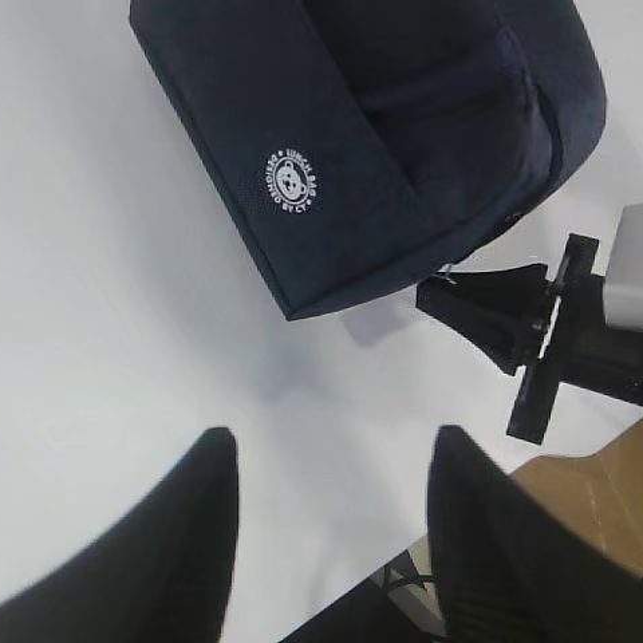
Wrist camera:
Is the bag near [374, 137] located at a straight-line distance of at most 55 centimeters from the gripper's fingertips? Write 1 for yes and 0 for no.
1
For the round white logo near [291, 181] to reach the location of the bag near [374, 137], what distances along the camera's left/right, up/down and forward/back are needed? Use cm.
right 4.5 centimeters, up 1.4 centimeters, back 4.5 centimeters
